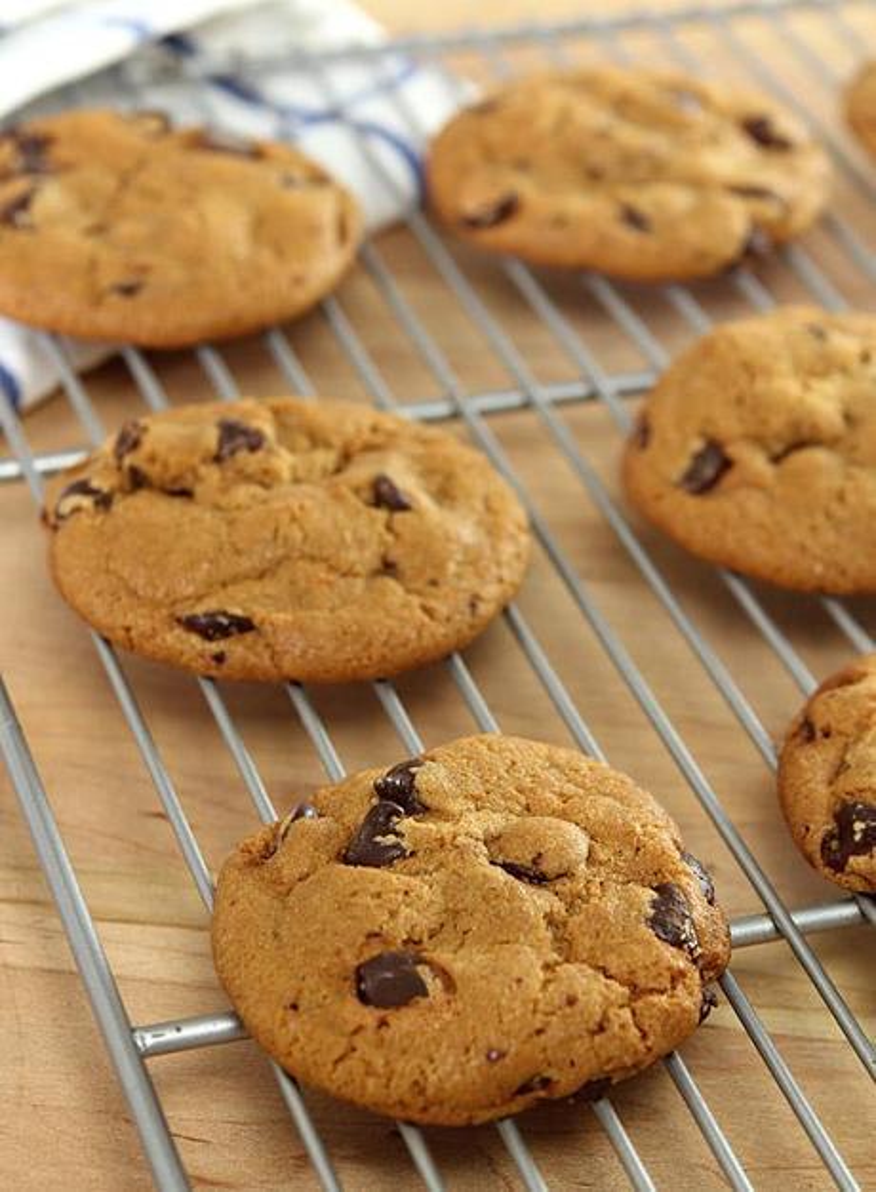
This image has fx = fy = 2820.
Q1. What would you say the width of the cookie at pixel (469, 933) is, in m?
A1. Roughly 0.077 m.

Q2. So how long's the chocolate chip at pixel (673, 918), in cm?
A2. Roughly 1.2 cm.

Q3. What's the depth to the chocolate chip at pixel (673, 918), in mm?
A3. Roughly 425 mm.

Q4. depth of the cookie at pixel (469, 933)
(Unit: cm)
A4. Roughly 42.0 cm.

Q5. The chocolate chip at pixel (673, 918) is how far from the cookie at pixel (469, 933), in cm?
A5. Roughly 3.1 cm.

